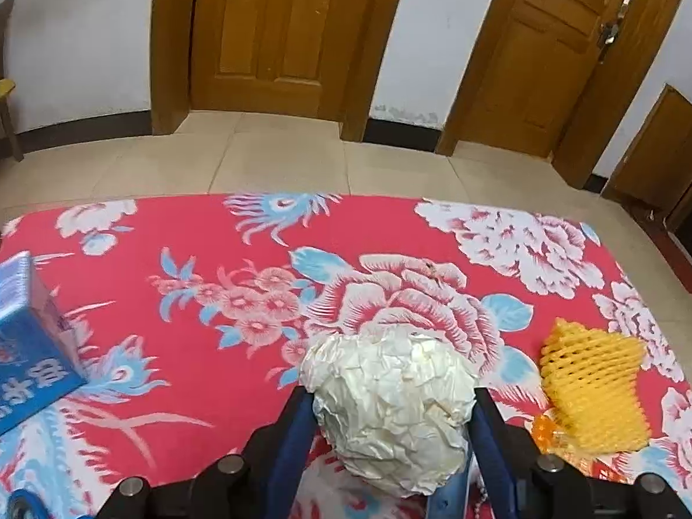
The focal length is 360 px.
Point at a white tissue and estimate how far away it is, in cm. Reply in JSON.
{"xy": [394, 392], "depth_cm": 10.2}
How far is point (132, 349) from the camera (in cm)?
14.9
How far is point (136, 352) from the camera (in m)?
0.149
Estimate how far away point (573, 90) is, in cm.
166.0
